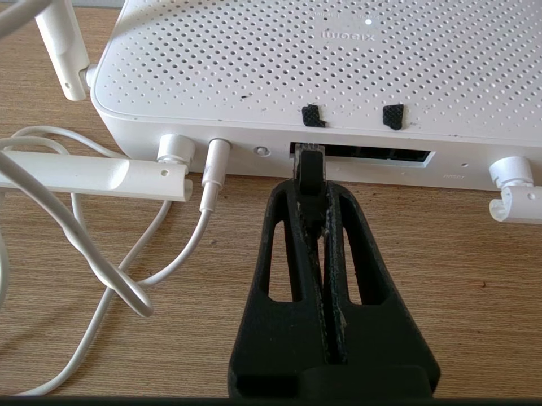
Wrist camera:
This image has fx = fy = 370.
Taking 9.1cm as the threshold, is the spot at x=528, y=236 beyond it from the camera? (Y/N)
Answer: Y
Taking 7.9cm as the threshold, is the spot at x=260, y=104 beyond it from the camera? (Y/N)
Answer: Y
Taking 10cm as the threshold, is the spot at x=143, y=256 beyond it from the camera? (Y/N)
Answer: Y
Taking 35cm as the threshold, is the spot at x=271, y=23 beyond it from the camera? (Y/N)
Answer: N
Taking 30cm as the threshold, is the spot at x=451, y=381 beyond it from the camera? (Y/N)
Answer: N
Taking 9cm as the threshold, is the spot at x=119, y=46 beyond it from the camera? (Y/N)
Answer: Y
